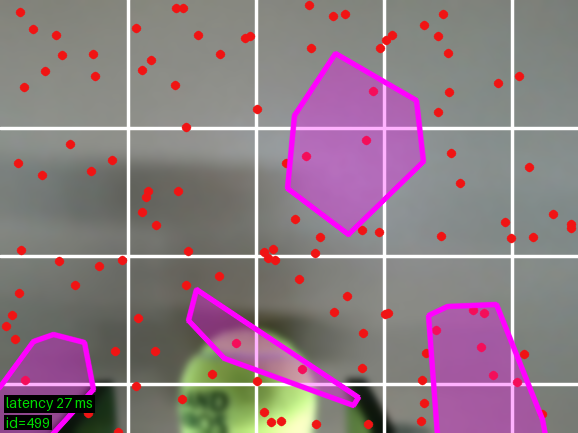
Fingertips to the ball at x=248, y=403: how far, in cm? Distance is 1.0cm.
